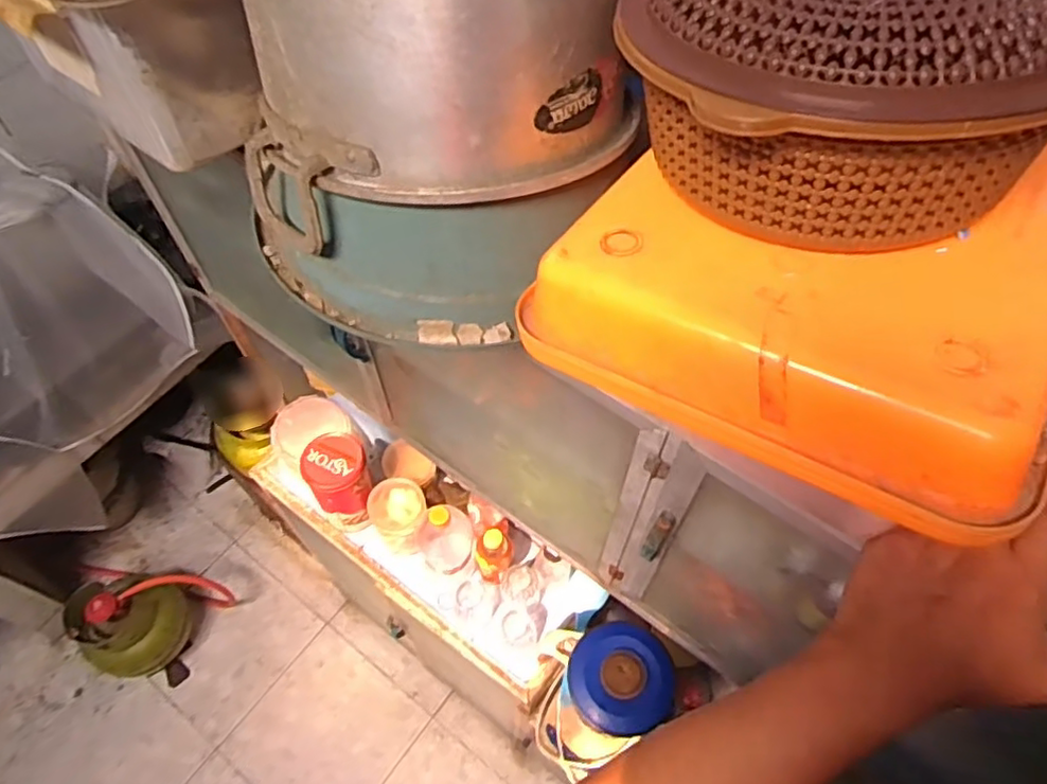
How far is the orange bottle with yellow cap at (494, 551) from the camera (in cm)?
109.0
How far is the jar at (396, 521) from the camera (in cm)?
113.7
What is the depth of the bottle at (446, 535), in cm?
107.5
